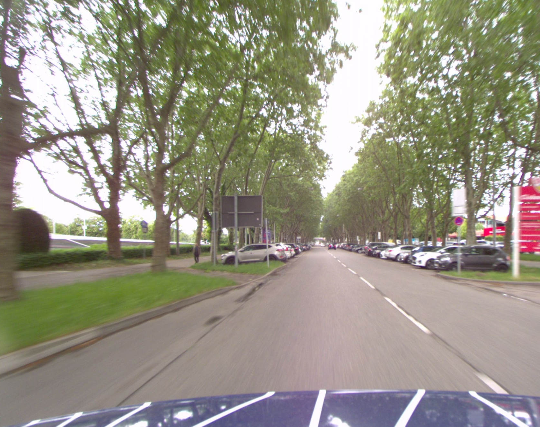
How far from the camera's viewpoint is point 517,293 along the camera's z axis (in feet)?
26.9

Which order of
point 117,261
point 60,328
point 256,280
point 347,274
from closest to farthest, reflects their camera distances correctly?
point 60,328 → point 256,280 → point 347,274 → point 117,261

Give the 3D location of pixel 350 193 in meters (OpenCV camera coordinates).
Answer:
(15.21, -3.73, 52.74)

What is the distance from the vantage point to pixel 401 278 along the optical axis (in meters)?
12.5

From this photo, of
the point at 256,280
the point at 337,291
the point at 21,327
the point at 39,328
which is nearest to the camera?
the point at 39,328

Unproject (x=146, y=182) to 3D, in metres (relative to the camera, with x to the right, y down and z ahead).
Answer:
(-11.89, -2.94, 32.87)

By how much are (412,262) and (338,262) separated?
7687 millimetres

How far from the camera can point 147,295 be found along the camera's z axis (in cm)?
759

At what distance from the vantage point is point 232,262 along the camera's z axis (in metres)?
20.7

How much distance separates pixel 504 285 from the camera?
926 cm

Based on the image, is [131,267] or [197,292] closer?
[197,292]

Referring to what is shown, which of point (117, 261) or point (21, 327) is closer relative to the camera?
point (21, 327)

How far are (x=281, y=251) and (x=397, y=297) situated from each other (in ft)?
41.4

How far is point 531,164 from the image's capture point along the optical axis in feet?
91.0

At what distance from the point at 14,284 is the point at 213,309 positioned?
15.0 feet

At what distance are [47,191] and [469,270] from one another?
25.1 m

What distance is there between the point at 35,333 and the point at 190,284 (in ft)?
16.8

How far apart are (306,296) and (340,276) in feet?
17.0

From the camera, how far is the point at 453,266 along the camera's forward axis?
13.3m

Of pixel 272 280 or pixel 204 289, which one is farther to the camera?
pixel 272 280

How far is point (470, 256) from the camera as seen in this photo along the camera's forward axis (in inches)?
563

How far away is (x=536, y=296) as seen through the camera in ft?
24.7

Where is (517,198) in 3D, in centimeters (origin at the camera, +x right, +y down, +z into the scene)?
(956, -66, 986)
